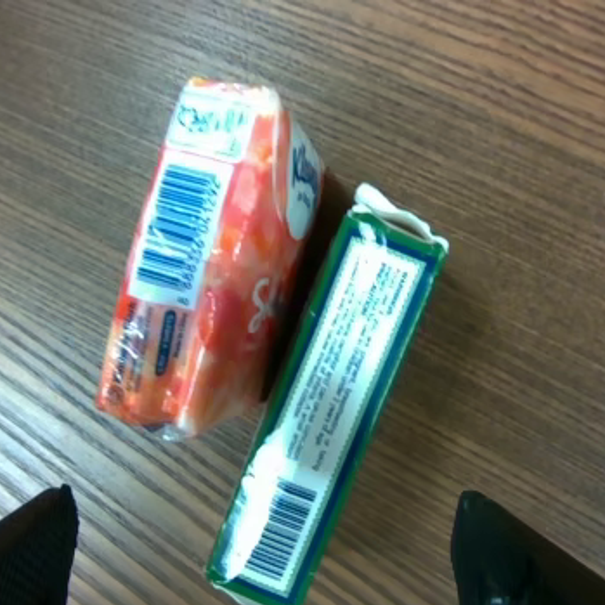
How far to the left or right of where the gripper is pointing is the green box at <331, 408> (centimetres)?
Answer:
right: 1.5cm
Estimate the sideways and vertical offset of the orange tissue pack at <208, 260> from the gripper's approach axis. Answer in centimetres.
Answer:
left: 1.1cm; up: 3.3cm
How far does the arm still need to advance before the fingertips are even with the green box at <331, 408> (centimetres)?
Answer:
3.5cm
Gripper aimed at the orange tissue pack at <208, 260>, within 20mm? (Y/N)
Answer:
N
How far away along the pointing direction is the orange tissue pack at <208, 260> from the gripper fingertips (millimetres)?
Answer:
36mm
